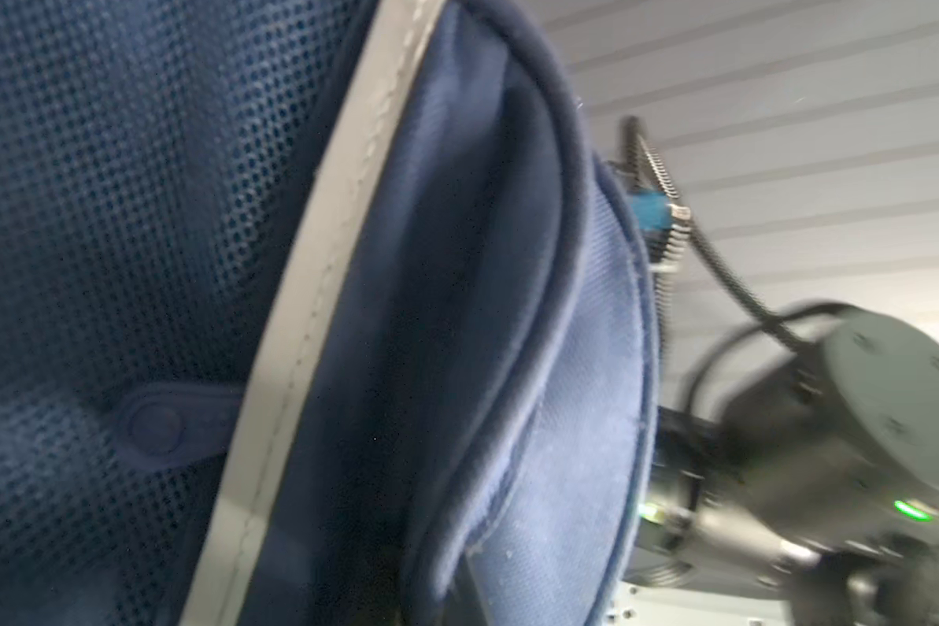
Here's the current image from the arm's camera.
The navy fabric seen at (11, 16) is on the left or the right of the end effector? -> Left
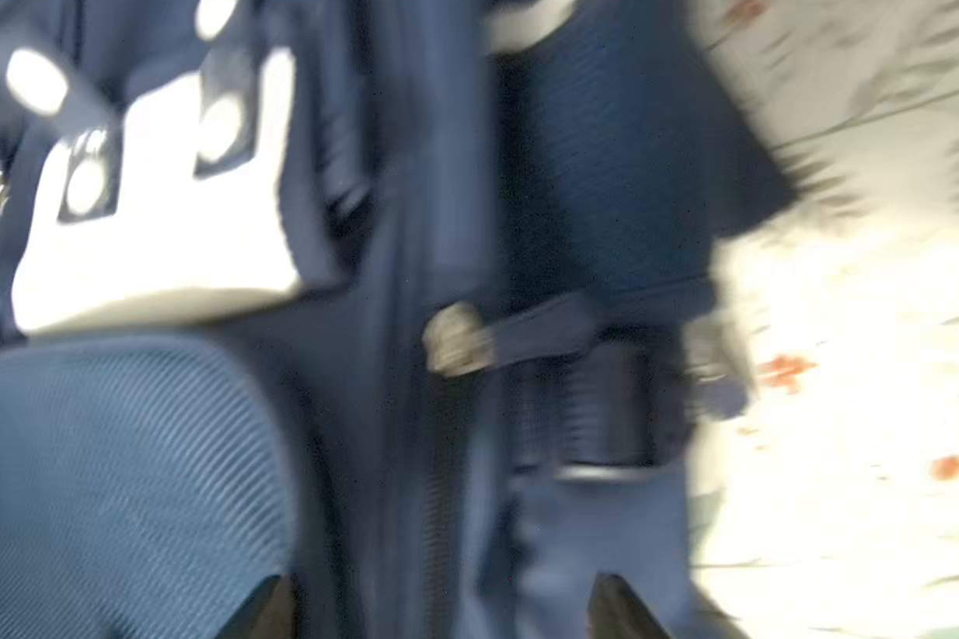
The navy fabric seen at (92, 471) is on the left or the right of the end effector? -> Left
